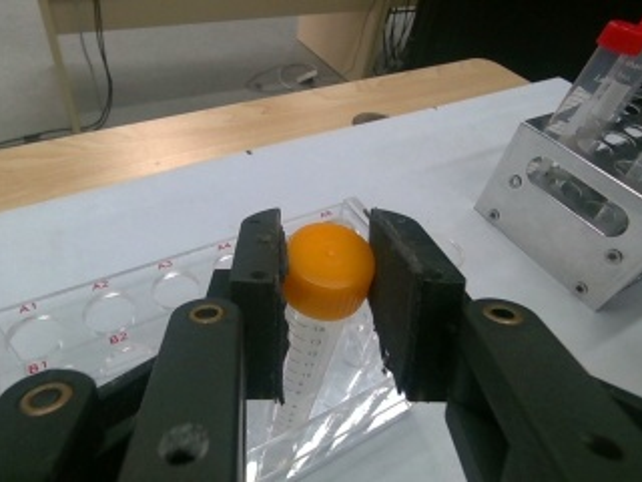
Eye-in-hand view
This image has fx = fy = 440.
Between the surface at (x=444, y=55) and the surface at (x=207, y=248), which is nearer the lens?
The surface at (x=207, y=248)
What's the camera's distance to the surface at (x=496, y=177) in inches?
Approx. 12.0 in
Which is nearest the camera out of the surface at (x=344, y=59) and the surface at (x=358, y=189)?
The surface at (x=358, y=189)
